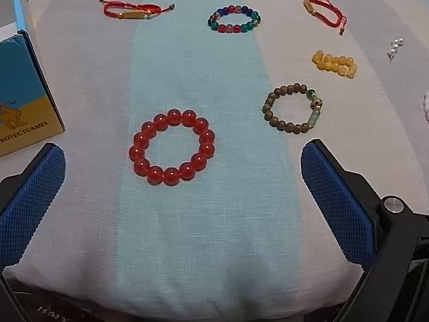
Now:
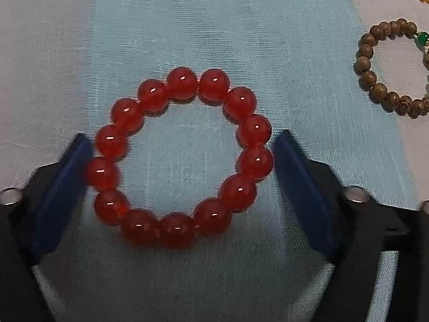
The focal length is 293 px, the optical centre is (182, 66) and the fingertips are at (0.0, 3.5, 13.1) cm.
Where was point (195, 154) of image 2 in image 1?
[180, 146]
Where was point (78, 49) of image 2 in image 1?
[123, 98]
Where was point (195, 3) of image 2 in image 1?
[181, 78]
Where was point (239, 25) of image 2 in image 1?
[203, 89]
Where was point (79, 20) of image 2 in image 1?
[122, 83]
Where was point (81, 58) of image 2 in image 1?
[124, 102]
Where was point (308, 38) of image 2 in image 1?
[239, 95]
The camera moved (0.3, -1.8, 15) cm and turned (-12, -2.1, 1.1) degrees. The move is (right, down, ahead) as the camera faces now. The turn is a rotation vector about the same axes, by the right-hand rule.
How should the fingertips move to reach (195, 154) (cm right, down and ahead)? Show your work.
Same point in image 1: (180, 146)
Lens distortion: small
Without the rotation = (180, 146) rotated by (12, 2.1, -1.1) degrees = (192, 83)
Disparity in y = 83 − 154 = -71 px
Pixels from centre = 83 − 66 = 17 px
Depth = (focal length × move down − pixels from centre × move ahead) / disparity = (293 × (-1.8) − 17 × 15) / (-71) = (-527.4 − 255) / (-71) = -782.4 / (-71) = 11.0 cm
Right of the camera = (x − centre x) × depth / focal length = (195 − 182) × 11.0 / 293 = 0.5 cm
Down from the camera = (y − centre y) × depth / focal length = (154 − 66) × 11.0 / 293 = 3.3 cm
Offset = (right, down, depth) − fingertips = (0.5, 3.3, 11.0) − (0.0, 3.5, 13.1) = (0.5, -0.2, -2.1) cm
Between the fingers? yes
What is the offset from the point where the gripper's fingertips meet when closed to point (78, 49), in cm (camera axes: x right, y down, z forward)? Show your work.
Same point in image 1: (123, 98)
Lens distortion: small
Without the rotation = (123, 98) rotated by (12, 2.1, -1.1) degrees = (134, 37)
Disparity in x = 134 − 78 = 56 px
Pixels from centre = 134 − 182 = -48 px
Depth = (focal length × move right − pixels from centre × move ahead) / disparity = (293 × 0.3 − (-48) × 15) / 56 = (87.9 − (-720)) / 56 = 807.9 / 56 = 14.4 cm
Right of the camera ≈ -5.4 cm
Down from the camera ≈ -0.9 cm
Offset = (right, down, depth) − fingertips = (-5.4, -0.9, 14.4) − (0.0, 3.5, 13.1) = (-5.4, -4.4, 1.3) cm
Between the fingers? no
